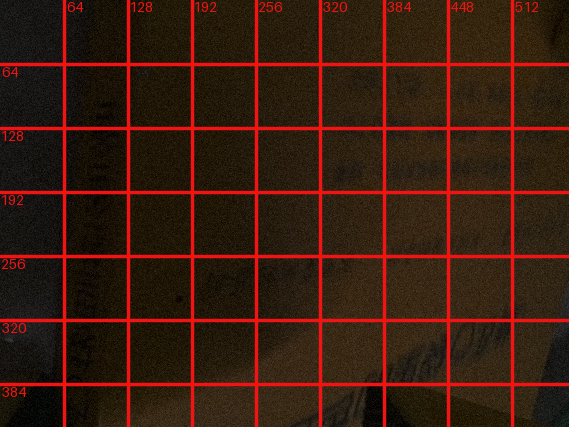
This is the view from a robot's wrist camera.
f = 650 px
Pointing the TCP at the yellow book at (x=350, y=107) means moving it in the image up.
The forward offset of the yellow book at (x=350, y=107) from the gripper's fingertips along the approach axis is 2.7 centimeters.
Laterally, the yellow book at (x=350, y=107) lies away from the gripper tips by 2.2 centimeters right.
